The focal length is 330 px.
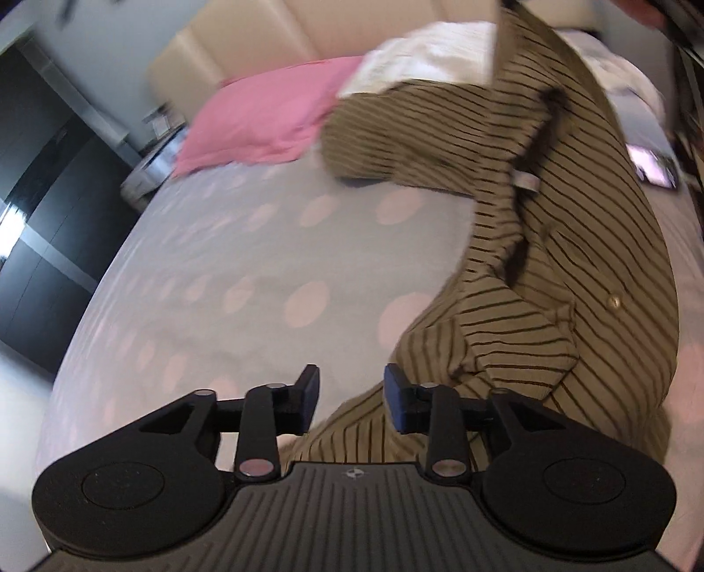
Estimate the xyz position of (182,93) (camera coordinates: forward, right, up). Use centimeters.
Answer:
(111.2, -77.5, 89.2)

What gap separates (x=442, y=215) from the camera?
0.367m

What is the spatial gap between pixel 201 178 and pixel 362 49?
0.655 m

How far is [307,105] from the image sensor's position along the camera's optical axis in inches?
26.25

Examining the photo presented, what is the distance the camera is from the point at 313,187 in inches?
21.27

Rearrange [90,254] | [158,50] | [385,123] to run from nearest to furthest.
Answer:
[385,123] < [158,50] < [90,254]

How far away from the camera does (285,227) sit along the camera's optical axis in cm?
51.2

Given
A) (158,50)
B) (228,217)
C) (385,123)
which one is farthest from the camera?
(158,50)

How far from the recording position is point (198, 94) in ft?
3.624

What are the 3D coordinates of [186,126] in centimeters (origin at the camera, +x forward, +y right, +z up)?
(130.6, -83.5, 81.6)

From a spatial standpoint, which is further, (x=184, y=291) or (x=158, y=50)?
(x=158, y=50)

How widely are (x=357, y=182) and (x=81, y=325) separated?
1.172 meters

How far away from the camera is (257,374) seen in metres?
0.370

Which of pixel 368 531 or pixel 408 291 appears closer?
pixel 368 531

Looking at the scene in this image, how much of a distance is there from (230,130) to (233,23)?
0.486 metres

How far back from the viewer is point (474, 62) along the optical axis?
0.373 m

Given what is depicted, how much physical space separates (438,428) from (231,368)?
14.82 inches

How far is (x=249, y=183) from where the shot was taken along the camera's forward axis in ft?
2.266

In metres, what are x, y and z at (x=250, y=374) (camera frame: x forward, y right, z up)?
(0.376, -0.129, -0.099)

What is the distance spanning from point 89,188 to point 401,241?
2067 mm

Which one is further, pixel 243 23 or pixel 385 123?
pixel 243 23

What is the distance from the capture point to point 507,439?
2.67 inches

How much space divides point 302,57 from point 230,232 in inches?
28.81
